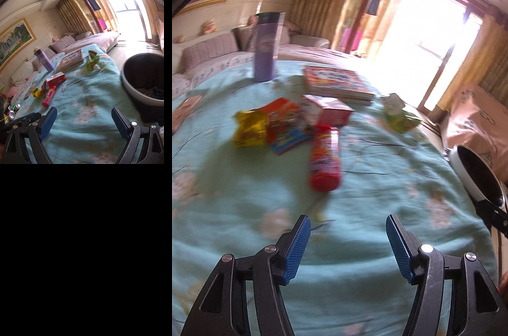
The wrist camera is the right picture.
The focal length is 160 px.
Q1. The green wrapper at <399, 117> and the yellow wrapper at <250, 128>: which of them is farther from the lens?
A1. The green wrapper is farther.

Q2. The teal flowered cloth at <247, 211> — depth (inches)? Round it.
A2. Around 6 inches.

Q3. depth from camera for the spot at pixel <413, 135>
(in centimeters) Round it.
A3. Roughly 33 centimeters.

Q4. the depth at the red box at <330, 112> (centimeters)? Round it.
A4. The camera is 24 centimeters from the red box at <330, 112>.

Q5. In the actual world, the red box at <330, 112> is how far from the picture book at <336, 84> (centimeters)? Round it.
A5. Approximately 17 centimeters.

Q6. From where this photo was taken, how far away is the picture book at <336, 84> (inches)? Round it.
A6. 14 inches from the camera.

